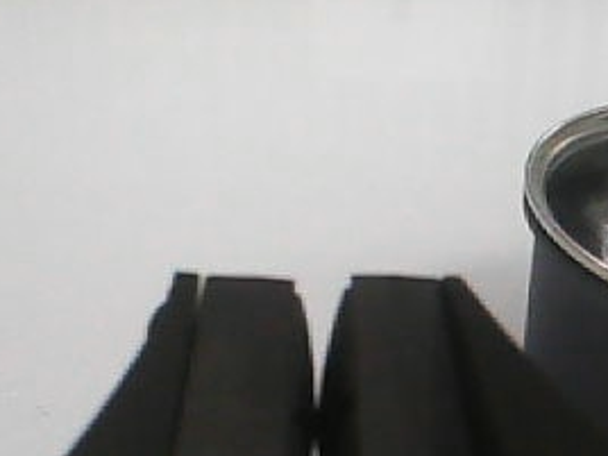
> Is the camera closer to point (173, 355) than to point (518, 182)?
Yep
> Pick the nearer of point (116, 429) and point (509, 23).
Point (116, 429)
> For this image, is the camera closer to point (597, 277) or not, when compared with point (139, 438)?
Nope
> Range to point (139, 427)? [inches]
3.4 inches
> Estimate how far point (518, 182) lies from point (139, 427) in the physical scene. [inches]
19.9 inches
